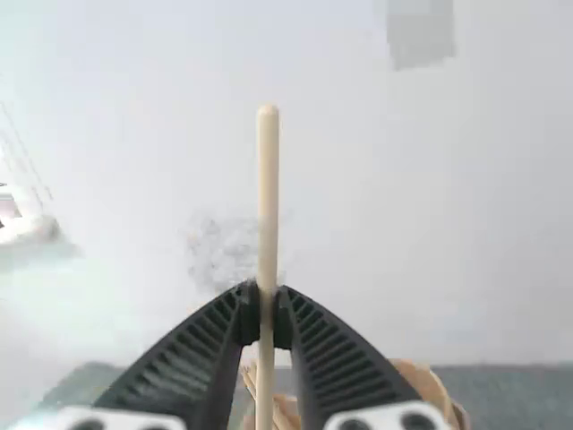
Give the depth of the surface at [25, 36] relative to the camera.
Roughly 49.4 centimetres from the viewpoint.
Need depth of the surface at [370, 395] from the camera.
8.1 centimetres from the camera.
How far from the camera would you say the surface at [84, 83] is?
Approximately 50.9 centimetres.
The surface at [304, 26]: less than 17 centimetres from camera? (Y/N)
N
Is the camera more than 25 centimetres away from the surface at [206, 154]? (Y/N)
Y
